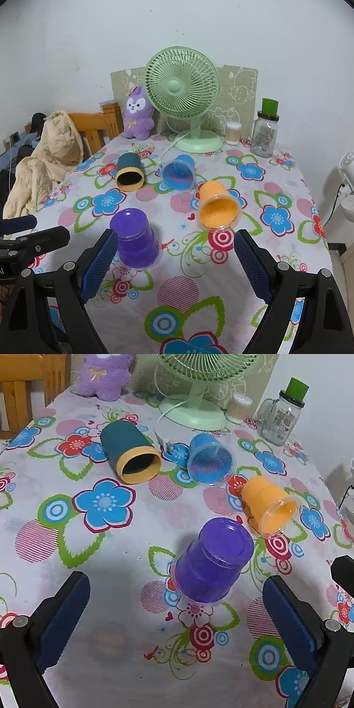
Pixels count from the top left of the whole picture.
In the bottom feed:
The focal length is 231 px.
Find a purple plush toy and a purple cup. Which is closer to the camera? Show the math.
Purple plush toy: pixel (109, 359), depth: about 43.8 cm
Purple cup: pixel (211, 562), depth: about 19.5 cm
Depths: 19.5 < 43.8
Closer to the camera: purple cup
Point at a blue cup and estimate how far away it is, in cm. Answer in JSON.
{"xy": [208, 464], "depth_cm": 39.6}
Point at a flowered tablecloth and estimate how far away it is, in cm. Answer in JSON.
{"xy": [112, 556], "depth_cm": 25.4}
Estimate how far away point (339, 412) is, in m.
0.599
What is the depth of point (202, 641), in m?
0.211
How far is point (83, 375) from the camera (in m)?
0.464
